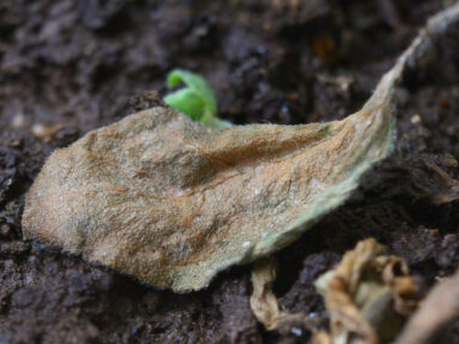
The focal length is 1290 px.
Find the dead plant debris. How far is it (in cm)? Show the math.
Position in the image: (202, 190)
Edge pixels: (24, 225), (390, 147)
Size in pixels = √((390 − 24)² + (225 − 147)²) = 374 px
True size ≈ 4.7 cm
Depth = focal length × true size / size in pixels = 1290 × 4.7 / 374 = 16.2 cm
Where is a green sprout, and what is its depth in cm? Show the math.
Position in the image: (193, 99)
Edge pixels: (170, 72), (222, 127)
Size in pixels = √((222 − 170)² + (127 − 72)²) = 76 px
True size ≈ 1.0 cm
Depth = focal length × true size / size in pixels = 1290 × 1.0 / 76 = 17.0 cm
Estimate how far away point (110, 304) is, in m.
0.161
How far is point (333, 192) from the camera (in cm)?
15.3
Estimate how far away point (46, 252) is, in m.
0.164
